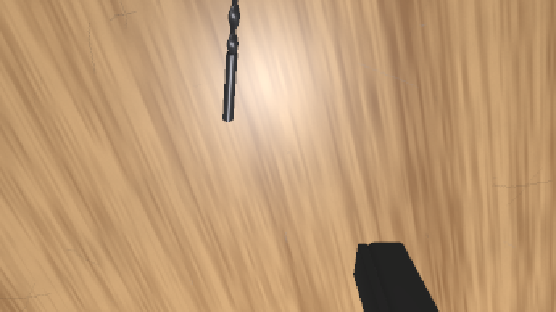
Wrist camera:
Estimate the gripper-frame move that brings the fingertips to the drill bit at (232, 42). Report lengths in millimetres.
right: 14, then up: 3, then forward: 113
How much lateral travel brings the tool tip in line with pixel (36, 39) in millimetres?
left: 64
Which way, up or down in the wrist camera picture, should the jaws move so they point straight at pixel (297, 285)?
down
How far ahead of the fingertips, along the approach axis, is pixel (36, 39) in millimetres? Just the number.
117
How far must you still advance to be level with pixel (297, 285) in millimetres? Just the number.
115
